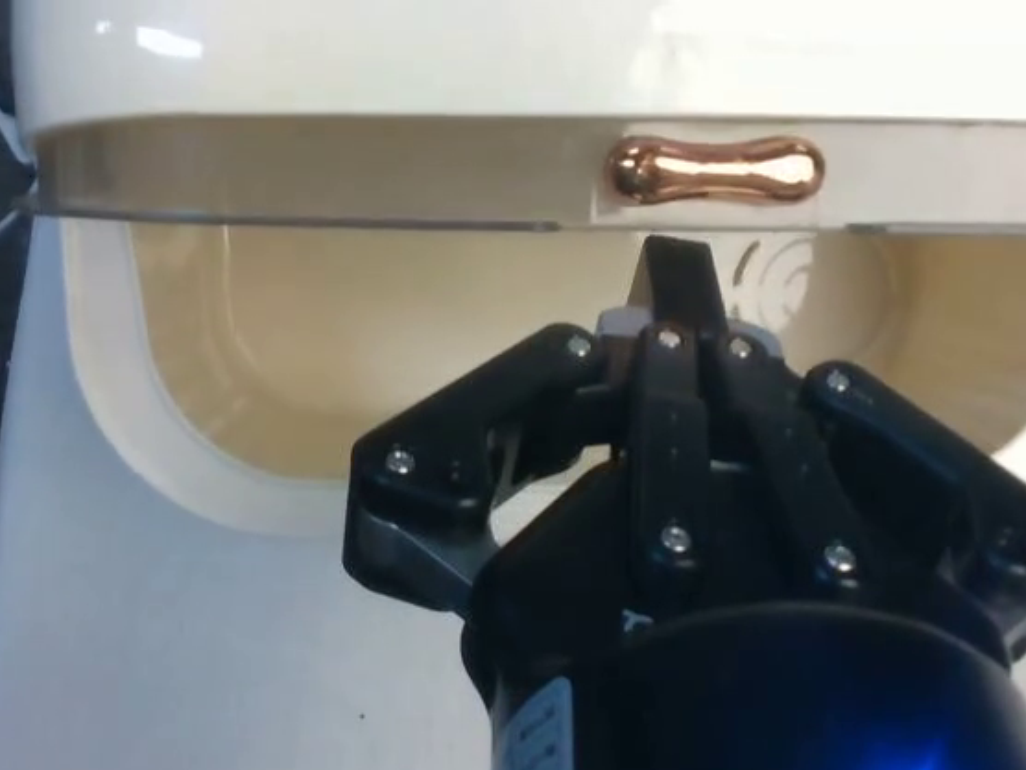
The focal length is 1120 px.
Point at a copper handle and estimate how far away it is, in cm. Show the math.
Pixel: (715, 168)
Edges: (604, 170), (823, 170)
Size in the image = 823 − 604 = 219 px
True size ≈ 4.5 cm
Depth = focal length × true size / size in the image = 1120 × 4.5 / 219 = 23.0 cm
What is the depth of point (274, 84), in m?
0.23
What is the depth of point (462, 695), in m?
0.54
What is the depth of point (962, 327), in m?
0.45
